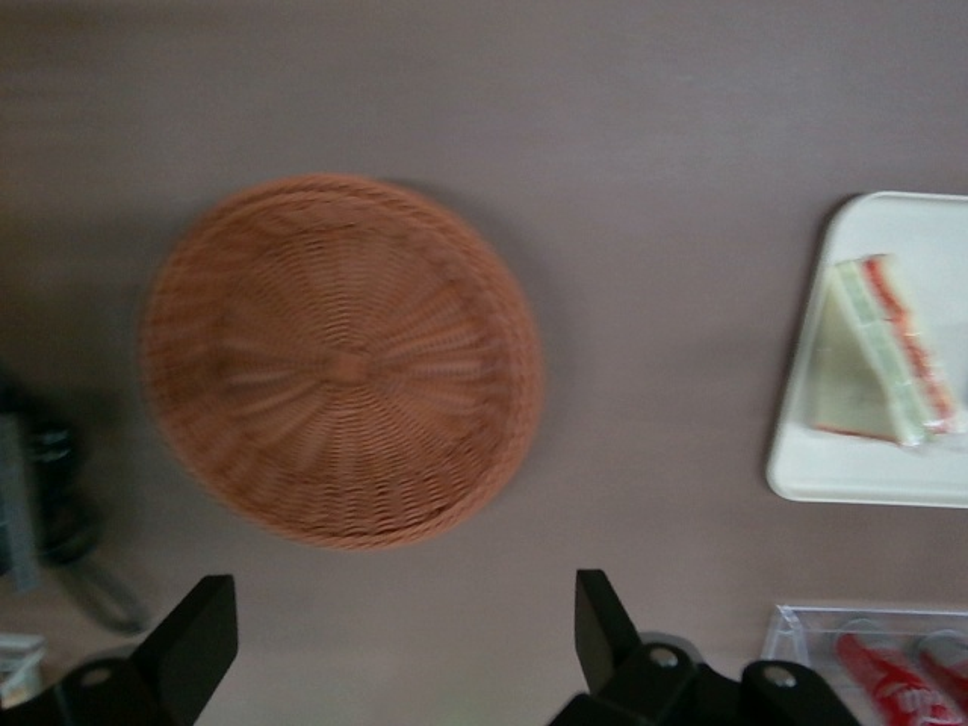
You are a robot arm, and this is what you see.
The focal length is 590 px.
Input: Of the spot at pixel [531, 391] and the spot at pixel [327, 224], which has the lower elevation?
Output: The spot at pixel [327, 224] is lower.
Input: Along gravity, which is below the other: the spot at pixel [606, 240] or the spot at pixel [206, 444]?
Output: The spot at pixel [606, 240] is lower.
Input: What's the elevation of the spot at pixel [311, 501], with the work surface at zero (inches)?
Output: It's 1.1in up.
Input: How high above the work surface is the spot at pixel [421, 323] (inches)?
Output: It's 0.7in up.
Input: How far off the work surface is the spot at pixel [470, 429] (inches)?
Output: It's 0.8in up.
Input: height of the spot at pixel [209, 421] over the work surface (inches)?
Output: It's 1.2in up.
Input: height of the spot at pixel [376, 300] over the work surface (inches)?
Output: It's 0.6in up.
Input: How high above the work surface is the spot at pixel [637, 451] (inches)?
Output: Its height is 0.0in.
